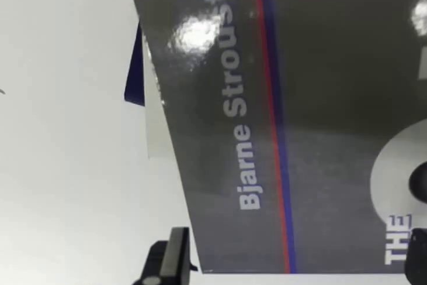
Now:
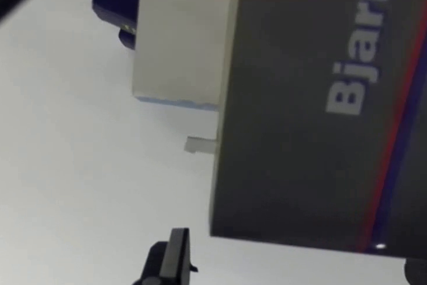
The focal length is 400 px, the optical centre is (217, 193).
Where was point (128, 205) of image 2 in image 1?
[174, 212]
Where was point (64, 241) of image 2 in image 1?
[136, 239]
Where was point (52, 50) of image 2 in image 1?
[113, 113]
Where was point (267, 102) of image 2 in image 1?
[209, 169]
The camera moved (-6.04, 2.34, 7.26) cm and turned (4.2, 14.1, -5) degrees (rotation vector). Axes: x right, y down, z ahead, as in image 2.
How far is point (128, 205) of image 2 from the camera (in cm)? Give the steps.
Match in image 1: (174, 212)
Lens distortion: small
Without the rotation = (174, 212) rotated by (-4.2, -14.1, 5) degrees = (66, 235)
Disparity in x = 66 − 128 = -62 px
Pixels from centre = 66 − 217 = -151 px
Depth = (focal length × move right − pixels from centre × move ahead) ÷ disparity = (400 × (-6.04) − (-151) × 7.26) ÷ (-62) = (-2416 − (-1096.26)) ÷ (-62) = -1319.74 ÷ (-62) = 21.3 cm
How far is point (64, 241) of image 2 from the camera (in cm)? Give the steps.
Match in image 1: (136, 239)
Lens distortion: small
Without the rotation = (136, 239) rotated by (-4.2, -14.1, 5) degrees = (19, 262)
Disparity in x = 19 − 64 = -45 px
Pixels from centre = 19 − 217 = -198 px
Depth = (focal length × move right − pixels from centre × move ahead) ÷ disparity = (400 × (-6.04) − (-198) × 7.26) ÷ (-45) = (-2416 − (-1437.48)) ÷ (-45) = -978.52 ÷ (-45) = 21.7 cm
